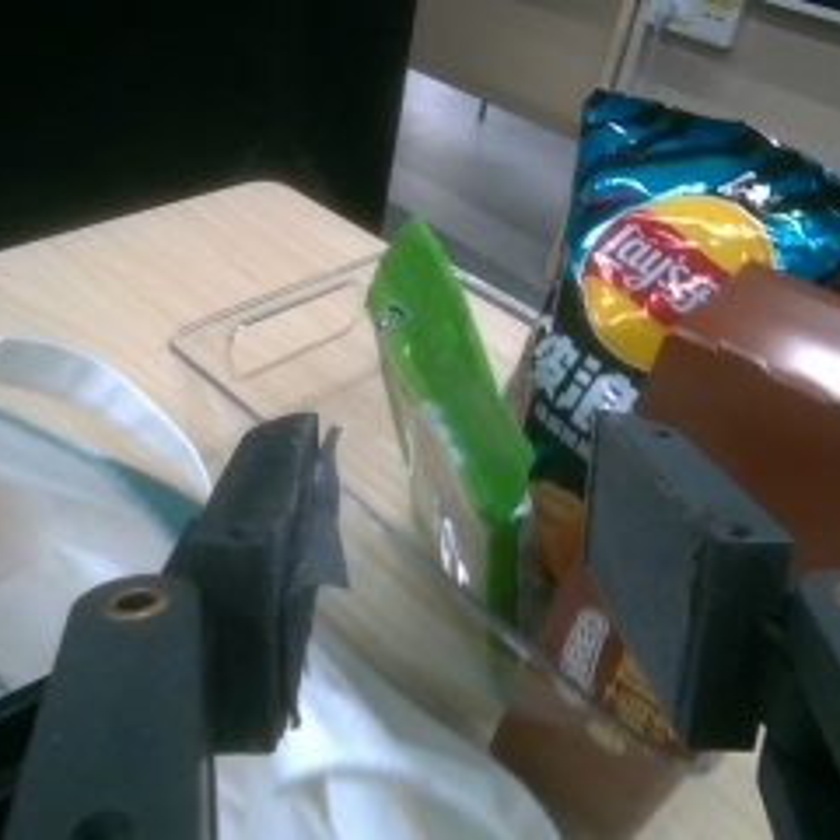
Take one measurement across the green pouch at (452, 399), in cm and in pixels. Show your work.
Real size ~ 13.5 cm
Opposite edges: (411, 223), (505, 621)
Apparent size = sqrt((505 - 411)**2 + (621 - 223)**2) = 409 px
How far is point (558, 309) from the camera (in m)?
0.257
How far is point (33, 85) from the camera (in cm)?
113.7
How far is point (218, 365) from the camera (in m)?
0.355
